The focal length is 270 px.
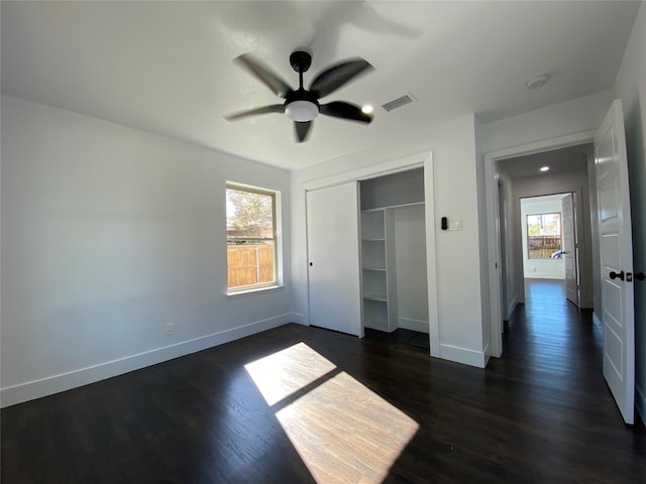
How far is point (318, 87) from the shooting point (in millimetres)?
1738

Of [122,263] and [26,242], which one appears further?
[122,263]

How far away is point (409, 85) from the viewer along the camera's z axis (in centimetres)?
224

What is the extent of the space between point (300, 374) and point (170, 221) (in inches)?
89.1

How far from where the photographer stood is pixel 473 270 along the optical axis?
9.04 feet

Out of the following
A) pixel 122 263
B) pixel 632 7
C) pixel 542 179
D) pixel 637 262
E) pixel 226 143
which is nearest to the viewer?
pixel 632 7

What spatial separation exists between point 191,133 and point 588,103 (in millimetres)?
3977

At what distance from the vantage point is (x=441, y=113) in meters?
2.73

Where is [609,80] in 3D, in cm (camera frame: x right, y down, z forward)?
(238, -135, 224)

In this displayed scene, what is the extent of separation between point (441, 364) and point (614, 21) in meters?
2.91

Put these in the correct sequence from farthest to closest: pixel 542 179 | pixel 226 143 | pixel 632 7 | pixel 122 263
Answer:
1. pixel 542 179
2. pixel 226 143
3. pixel 122 263
4. pixel 632 7

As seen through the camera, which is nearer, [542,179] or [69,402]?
[69,402]

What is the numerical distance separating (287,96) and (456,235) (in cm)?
217

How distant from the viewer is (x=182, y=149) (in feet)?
10.7

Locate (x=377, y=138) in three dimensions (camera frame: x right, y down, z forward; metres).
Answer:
(0.67, -1.28, 3.33)

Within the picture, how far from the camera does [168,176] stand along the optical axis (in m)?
3.16

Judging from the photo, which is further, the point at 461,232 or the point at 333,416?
the point at 461,232

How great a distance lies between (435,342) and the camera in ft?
9.80

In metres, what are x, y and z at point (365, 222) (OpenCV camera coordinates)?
(0.70, -0.32, 4.39)

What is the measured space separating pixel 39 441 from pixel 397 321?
3.82 meters

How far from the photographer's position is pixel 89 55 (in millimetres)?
1807

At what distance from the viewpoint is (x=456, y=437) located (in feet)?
5.68

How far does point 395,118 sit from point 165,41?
2073 millimetres
